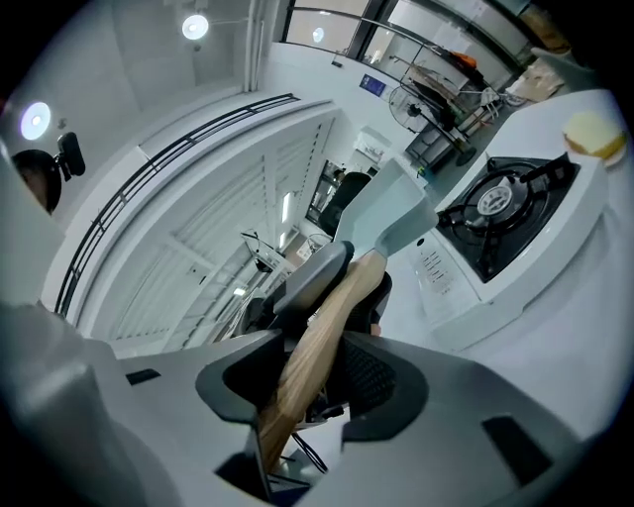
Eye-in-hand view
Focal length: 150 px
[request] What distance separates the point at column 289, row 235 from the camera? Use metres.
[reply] 4.949
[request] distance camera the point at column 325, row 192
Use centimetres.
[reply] 468.2
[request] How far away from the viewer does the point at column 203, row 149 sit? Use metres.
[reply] 1.202
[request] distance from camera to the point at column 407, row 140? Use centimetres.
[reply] 215.8
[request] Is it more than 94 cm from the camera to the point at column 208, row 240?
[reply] Yes.
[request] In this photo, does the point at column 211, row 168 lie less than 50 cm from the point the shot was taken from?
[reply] No.
